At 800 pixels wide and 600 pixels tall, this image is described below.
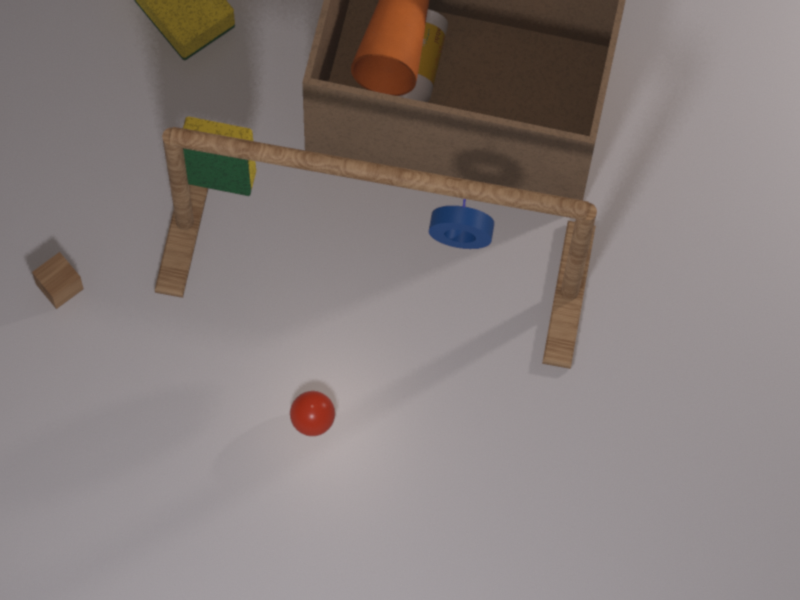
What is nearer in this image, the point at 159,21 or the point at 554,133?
the point at 554,133

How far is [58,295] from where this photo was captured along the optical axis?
8.902ft

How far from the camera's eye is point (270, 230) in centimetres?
277.5

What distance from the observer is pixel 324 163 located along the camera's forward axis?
8.347ft

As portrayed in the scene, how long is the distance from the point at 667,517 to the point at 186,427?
0.498m

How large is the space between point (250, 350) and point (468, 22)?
442 millimetres

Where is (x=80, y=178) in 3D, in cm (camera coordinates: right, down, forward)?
(-33.8, -12.9, 279.3)

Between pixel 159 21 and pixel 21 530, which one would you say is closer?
pixel 21 530

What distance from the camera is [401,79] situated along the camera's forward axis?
108.99 inches

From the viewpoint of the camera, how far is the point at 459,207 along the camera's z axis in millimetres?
2586

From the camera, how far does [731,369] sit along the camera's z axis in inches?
107.46

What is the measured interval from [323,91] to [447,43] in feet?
0.800

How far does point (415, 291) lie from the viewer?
108.42 inches

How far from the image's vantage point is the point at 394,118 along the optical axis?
2680 millimetres

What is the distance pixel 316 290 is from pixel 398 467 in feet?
0.691

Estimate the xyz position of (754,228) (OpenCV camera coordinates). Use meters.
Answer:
(0.375, -0.076, 2.786)
